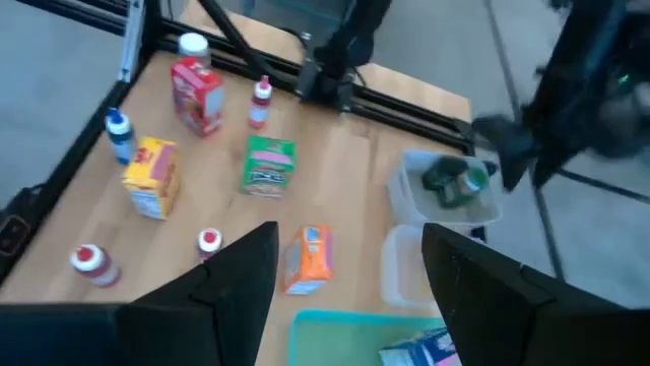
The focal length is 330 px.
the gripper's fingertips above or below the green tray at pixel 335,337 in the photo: above
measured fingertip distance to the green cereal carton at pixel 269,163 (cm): 38.5
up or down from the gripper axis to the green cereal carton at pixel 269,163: down
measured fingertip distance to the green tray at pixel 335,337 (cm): 44.9
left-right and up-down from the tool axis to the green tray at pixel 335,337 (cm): 0.7 right / 34.3 down
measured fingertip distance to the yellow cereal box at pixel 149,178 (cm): 37.5
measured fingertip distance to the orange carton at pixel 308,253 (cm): 32.3
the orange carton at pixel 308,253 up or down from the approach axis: down
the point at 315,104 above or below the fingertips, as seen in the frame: above
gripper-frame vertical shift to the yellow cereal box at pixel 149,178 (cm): 8.5 down
